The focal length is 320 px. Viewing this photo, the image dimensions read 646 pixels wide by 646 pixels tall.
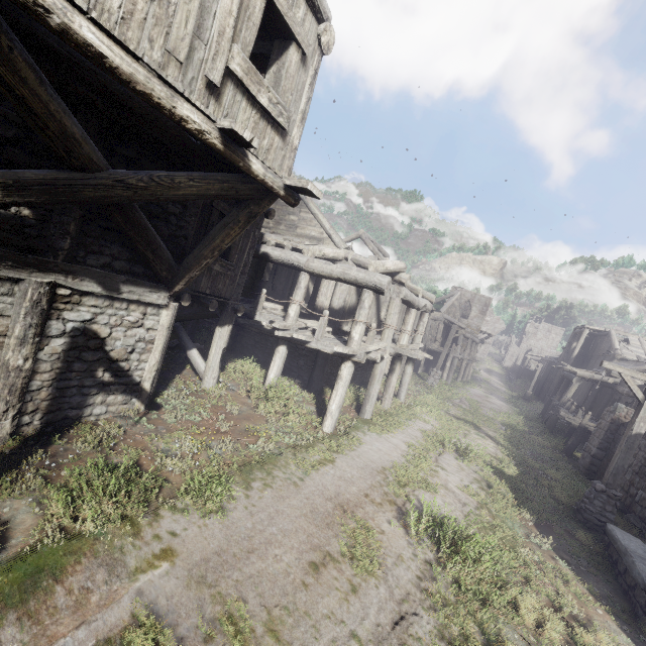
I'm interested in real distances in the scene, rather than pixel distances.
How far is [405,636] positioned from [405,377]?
11.8 metres

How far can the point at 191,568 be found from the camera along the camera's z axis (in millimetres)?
4117

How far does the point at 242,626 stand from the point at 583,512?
10697mm

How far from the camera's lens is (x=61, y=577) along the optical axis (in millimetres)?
3639

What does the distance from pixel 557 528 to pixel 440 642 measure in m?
6.31

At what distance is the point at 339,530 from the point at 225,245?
5.68 meters

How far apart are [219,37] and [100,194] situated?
2531 millimetres

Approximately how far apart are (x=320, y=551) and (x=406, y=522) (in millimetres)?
2162

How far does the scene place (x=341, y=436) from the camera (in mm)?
9055

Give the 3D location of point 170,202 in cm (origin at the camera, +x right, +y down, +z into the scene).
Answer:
(-306, -242, 647)

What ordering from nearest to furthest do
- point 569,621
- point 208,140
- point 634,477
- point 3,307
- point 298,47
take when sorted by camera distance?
1. point 208,140
2. point 3,307
3. point 298,47
4. point 569,621
5. point 634,477

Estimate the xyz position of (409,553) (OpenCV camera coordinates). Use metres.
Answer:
(1.50, 4.01, 5.61)

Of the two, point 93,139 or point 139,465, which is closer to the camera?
point 93,139

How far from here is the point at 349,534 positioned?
18.2 ft

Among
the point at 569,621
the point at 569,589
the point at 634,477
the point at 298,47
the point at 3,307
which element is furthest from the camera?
the point at 634,477

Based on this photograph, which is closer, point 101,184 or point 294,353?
point 101,184

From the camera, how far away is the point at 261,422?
345 inches

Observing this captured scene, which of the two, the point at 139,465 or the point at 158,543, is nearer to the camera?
the point at 158,543

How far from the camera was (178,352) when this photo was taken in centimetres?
1170

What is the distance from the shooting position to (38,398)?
5.60 m

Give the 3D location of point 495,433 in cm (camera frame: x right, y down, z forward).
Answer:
(830, 533, 1558)

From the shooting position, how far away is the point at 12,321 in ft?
16.3

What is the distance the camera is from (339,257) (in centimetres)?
1226
